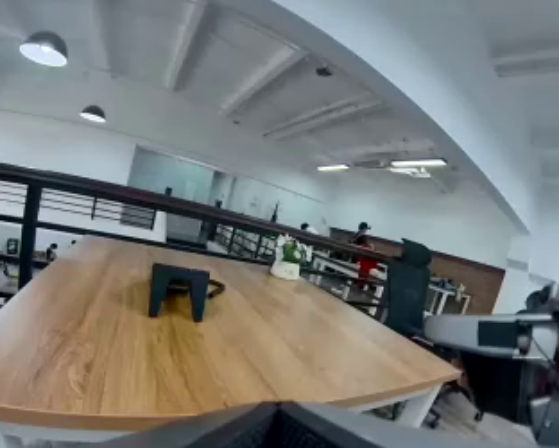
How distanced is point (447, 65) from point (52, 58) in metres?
3.596

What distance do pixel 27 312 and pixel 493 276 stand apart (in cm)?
572.8

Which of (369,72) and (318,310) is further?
(369,72)

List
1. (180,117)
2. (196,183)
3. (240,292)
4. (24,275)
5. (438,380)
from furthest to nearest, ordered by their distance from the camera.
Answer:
(196,183)
(180,117)
(24,275)
(240,292)
(438,380)

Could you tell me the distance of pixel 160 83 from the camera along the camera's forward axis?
197.37 inches

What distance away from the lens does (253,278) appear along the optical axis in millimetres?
1004

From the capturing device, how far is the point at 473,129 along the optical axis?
7.608ft

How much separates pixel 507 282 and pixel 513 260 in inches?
15.13

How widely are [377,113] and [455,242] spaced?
2.801 metres

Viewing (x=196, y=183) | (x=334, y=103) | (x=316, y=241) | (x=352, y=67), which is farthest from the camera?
(x=196, y=183)

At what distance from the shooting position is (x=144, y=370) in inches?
12.07

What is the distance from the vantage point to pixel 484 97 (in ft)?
7.854

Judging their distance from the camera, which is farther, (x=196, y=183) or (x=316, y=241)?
(x=196, y=183)

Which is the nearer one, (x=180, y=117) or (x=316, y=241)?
(x=316, y=241)

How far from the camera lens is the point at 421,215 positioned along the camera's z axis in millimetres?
5268

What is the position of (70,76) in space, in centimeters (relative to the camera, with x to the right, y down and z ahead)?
(-382.8, -290.7, 407.8)

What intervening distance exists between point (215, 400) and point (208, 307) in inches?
12.61

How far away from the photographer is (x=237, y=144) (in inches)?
242.50

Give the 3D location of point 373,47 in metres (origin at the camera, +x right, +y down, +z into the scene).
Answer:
(0.621, -1.180, 1.635)

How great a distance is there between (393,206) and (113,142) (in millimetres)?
5980

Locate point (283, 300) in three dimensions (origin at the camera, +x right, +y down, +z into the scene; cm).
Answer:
(1.5, 23.9, 82.8)

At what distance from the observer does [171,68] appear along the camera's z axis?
4.504m

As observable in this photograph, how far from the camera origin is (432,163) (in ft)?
14.037
